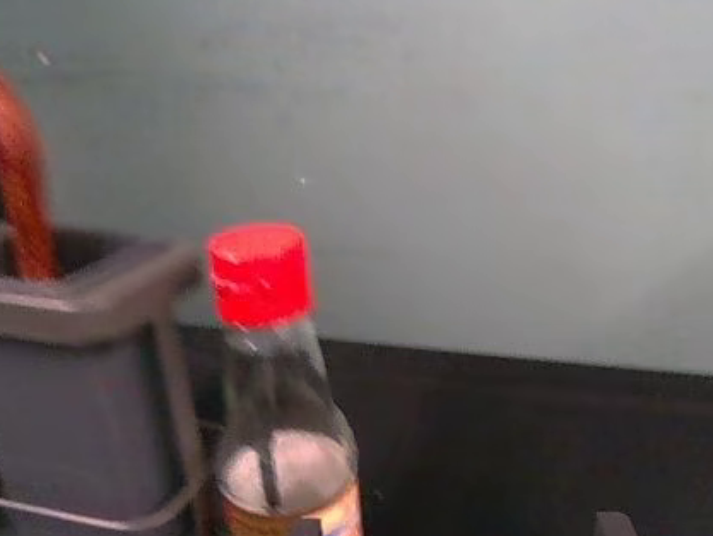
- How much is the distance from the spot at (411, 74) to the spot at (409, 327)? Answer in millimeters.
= 300
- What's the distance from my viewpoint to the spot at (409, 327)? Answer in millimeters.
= 824
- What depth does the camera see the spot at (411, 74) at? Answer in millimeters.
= 706
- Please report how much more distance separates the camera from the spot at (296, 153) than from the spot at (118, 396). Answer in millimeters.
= 558
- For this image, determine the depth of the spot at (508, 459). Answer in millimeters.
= 368
